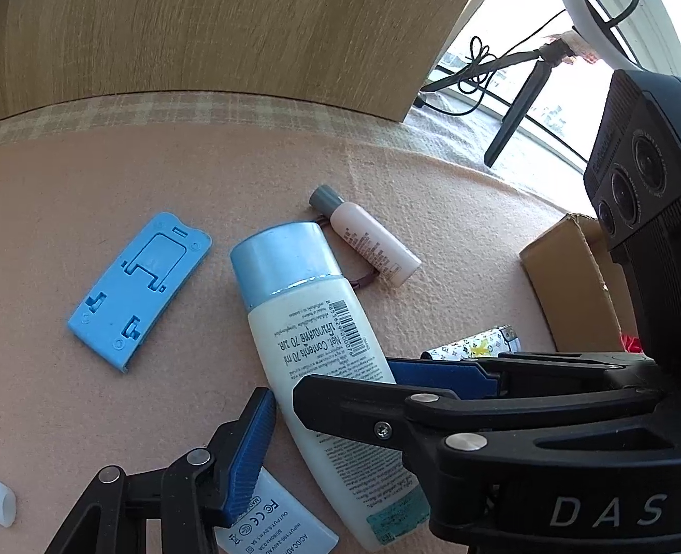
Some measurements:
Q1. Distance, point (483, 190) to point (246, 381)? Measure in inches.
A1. It's about 10.5 in.

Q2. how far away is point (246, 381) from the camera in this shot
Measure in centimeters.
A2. It's 12.7 cm away.

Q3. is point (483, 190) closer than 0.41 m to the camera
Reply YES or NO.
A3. YES

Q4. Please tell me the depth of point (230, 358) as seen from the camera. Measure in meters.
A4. Looks like 0.129 m.

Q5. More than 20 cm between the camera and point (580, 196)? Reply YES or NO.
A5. YES

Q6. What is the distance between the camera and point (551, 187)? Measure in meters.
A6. About 0.393 m from the camera.

